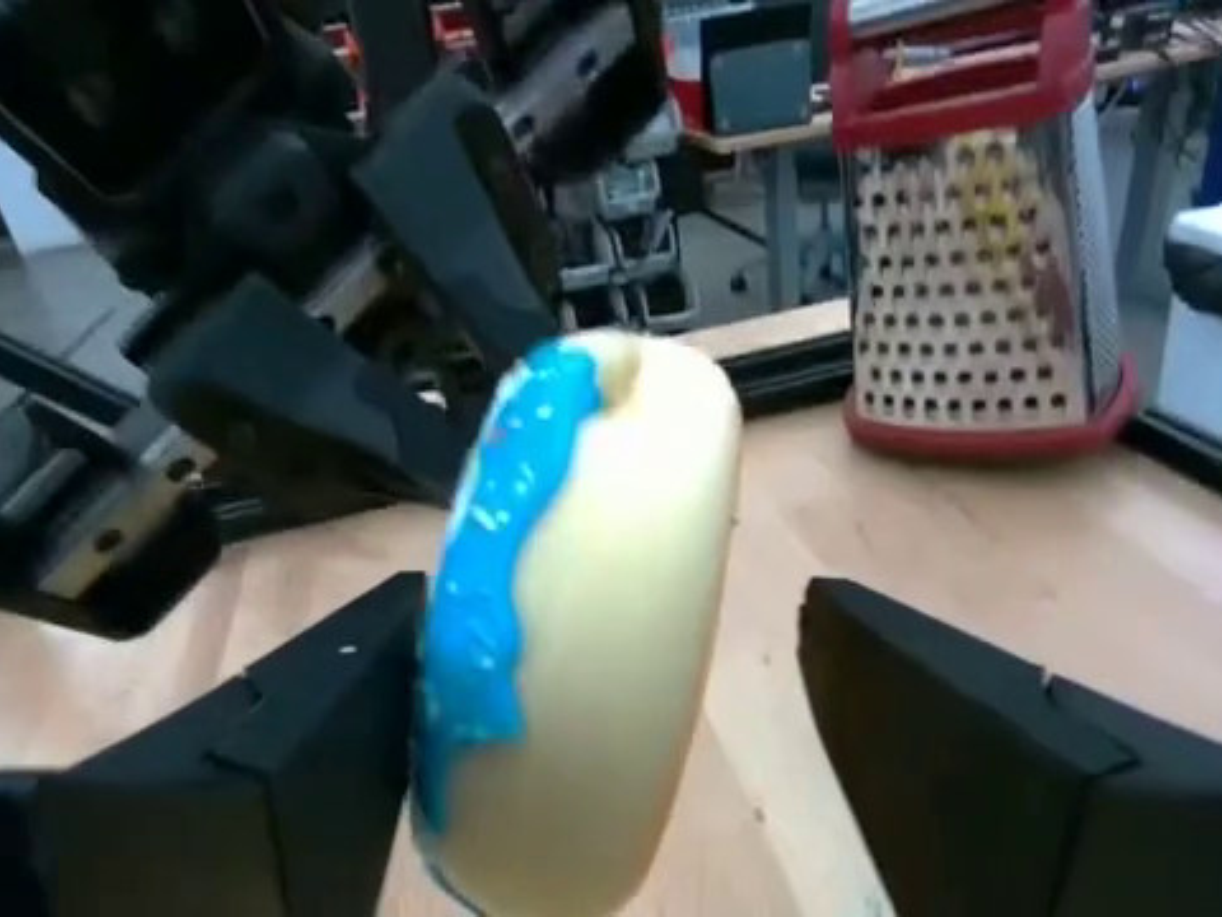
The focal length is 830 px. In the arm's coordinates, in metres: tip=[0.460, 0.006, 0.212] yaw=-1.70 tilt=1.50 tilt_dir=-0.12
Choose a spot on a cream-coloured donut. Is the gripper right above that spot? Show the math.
Cream-coloured donut: pixel (574, 599)
Going straight down, the gripper lands at: (611, 605)
Error right in the image ~ -0.003 m
Error up in the image ~ -0.025 m
Image right, in the arm's axes = (cos(yaw), sin(yaw)) = (cos(-1.70), sin(-1.70)) = (-0.129, -0.992)
Image up, in the arm's axes = (-sin(yaw), cos(yaw)) = (0.992, -0.129)
Move = error right * image right + error up * image up = -0.003 * (-0.129, -0.992) + (-0.025) * (0.992, -0.129) = (-0.024, 0.006) m
Target = tip + move = (0.460, 0.006) + (-0.024, 0.006) = (0.436, 0.012) m
Distance to move = sqrt((-0.024)**2 + 0.006**2) = 0.025 m
Lined up (within 0.02 m)? 0.025 >= 0.02, so no
